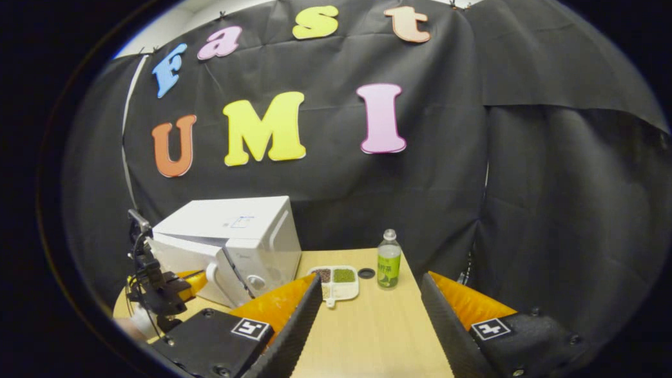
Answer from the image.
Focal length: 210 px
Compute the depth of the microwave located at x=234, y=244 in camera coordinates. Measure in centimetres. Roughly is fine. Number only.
40
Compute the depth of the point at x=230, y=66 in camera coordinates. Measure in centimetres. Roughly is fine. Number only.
69
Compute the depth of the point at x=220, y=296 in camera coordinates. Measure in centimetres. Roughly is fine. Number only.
44
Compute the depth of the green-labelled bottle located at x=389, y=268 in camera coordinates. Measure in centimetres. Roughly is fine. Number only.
49
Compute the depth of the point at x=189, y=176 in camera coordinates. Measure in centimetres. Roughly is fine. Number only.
81
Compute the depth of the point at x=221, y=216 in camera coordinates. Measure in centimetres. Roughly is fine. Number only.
56
